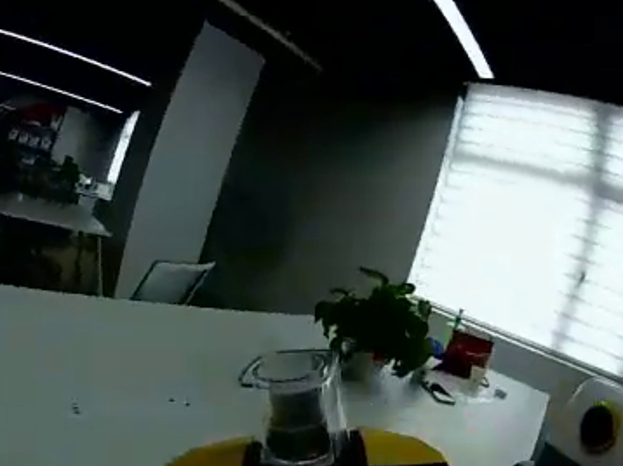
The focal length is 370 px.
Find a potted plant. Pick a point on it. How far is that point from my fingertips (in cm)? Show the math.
Where the fingertips would meet: at (288, 407), depth ~ 12.4 cm
Potted plant: at (381, 326), depth ~ 104.7 cm
Ahead = object depth - fingertip depth = 104.7 - 12.4 = 92.3 cm
Right of the fingertips ~ 25.3 cm
Down from the fingertips ~ 12.6 cm
Straight-line distance = sqrt(ahead**2 + right**2 + down**2) = sqrt(92.3**2 + 25.3**2 + 12.6**2) = 96.5 cm
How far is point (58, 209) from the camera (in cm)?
256.6
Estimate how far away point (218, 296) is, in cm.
397.4
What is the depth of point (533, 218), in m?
2.148
